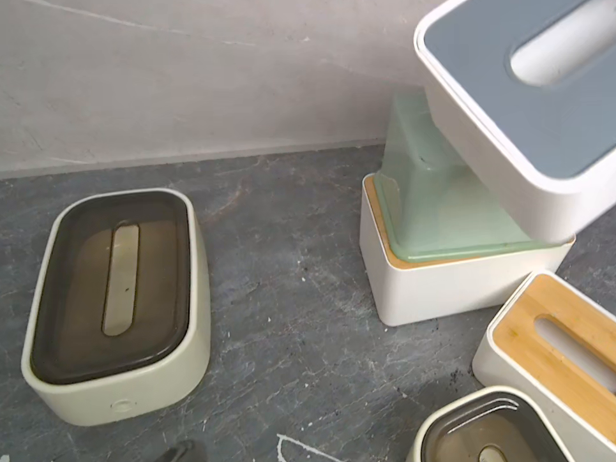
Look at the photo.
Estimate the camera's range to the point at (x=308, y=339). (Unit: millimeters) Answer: About 448 mm
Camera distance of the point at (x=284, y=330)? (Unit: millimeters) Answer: About 457 mm
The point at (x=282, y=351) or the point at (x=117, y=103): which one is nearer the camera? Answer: The point at (x=282, y=351)
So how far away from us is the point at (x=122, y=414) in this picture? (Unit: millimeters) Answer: About 393 mm
